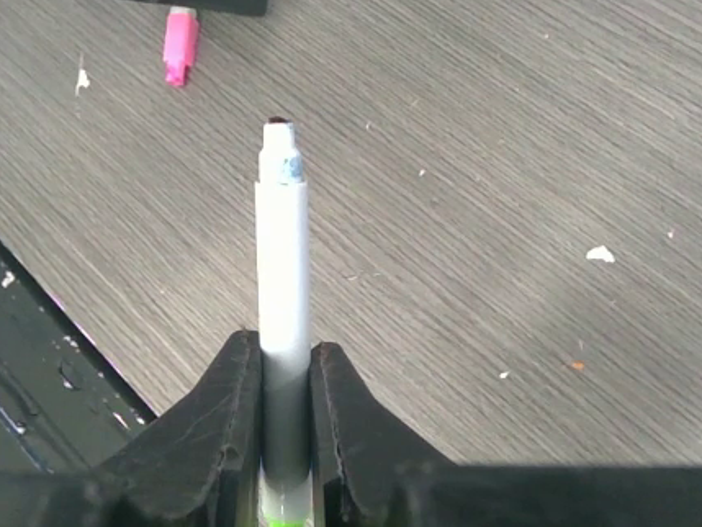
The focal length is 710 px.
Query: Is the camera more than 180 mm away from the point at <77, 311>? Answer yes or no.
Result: yes
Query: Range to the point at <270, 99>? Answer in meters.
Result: Estimated at 0.346 m.
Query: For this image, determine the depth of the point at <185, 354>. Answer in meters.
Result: Depth: 0.344 m.
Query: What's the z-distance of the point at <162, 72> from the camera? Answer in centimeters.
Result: The camera is 36.5 cm from the point at <162, 72>.
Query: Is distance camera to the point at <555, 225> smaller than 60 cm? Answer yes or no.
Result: yes
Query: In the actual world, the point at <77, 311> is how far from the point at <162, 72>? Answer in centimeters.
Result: approx 13.3 cm
